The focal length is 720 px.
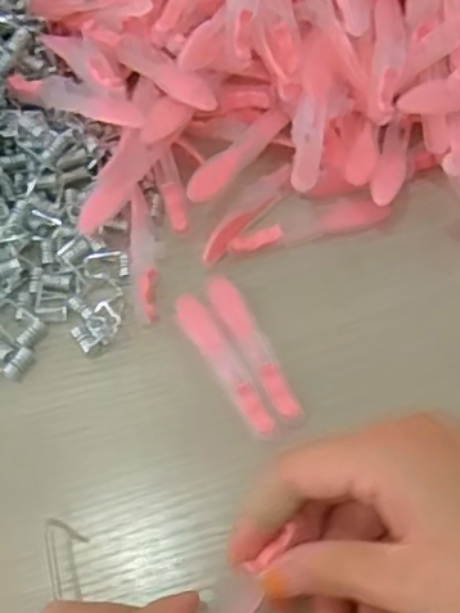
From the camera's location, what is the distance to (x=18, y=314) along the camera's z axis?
32.6 centimetres

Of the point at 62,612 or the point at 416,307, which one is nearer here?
the point at 62,612

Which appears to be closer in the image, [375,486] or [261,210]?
[375,486]

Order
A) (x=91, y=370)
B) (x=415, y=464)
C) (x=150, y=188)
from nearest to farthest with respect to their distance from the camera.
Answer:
(x=415, y=464)
(x=91, y=370)
(x=150, y=188)

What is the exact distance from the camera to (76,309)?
327 mm

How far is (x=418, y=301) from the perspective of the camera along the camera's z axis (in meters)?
0.32

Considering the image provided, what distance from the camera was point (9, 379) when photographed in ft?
1.03

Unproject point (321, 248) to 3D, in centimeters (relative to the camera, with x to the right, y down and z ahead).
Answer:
(4.3, -2.7, 34.0)

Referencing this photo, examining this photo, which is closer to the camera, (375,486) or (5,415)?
(375,486)

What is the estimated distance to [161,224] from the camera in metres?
0.35

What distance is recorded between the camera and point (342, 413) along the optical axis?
0.977 ft

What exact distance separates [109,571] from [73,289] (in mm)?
126

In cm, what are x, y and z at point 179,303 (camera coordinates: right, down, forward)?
(-2.3, -0.1, 32.6)

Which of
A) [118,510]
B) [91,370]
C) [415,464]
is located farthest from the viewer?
[91,370]

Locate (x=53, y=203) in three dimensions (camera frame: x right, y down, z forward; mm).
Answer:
(-84, -49, 353)

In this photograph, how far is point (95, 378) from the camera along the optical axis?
317 mm

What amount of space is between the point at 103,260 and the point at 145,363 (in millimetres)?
55

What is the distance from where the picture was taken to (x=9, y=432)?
0.30 meters

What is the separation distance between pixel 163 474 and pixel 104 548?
1.44 inches

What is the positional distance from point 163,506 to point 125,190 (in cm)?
14.4

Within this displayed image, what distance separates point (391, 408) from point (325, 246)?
0.09m

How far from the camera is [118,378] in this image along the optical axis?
31.6 cm

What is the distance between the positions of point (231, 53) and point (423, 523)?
0.22 m
